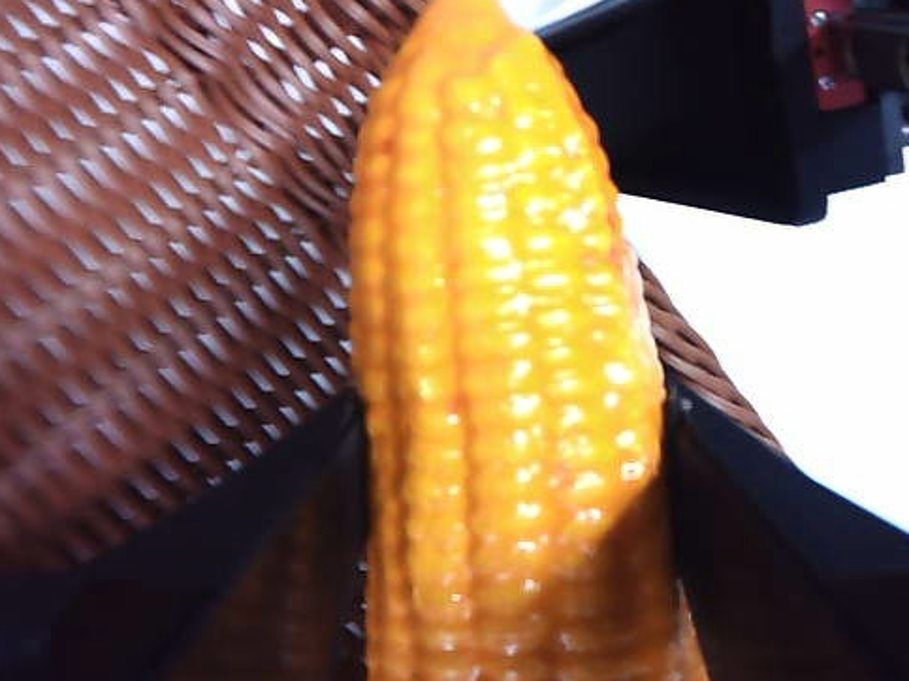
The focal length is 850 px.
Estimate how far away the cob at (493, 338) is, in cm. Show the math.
Physical size ≈ 4.3 cm
Edges: (355, 345), (650, 331)
Size in pixels = √((650 - 355)² + (345 - 331)²) = 295 px
Distance from the camera = focal length × physical size / size in pixels = 850 × 4.3 / 295 = 12.4 cm
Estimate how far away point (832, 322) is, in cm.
49.9
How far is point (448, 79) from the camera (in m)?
0.125
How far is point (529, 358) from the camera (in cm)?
11.5
